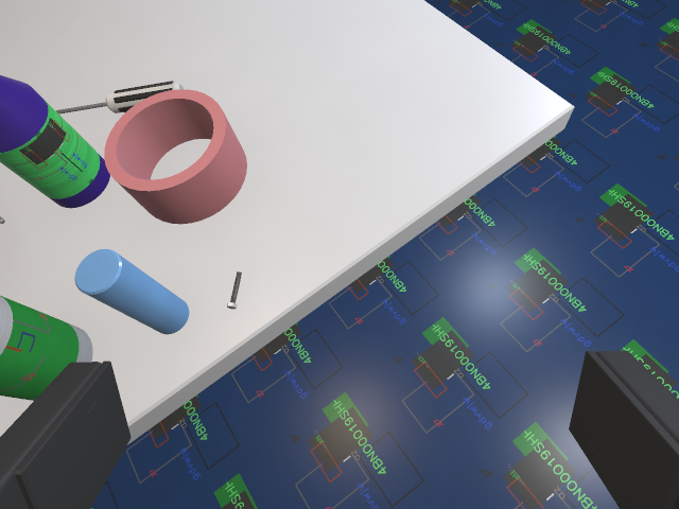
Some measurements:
I want to know how far the cylinder seen at (131,292) is from the camera. Don't use digits. twenty-five centimetres
What's the camera depth reading for pixel (211,355)? Don't use digits. thirty centimetres
quick check: the screwdriver seen at (127,98) or the bolt seen at (234,292) closer to cam? the bolt
What's the depth of pixel (319,206) in this frame? Don't use digits. thirty-four centimetres
Depth estimate for the bottle seen at (47,148), please. Don't use digits. thirty-two centimetres
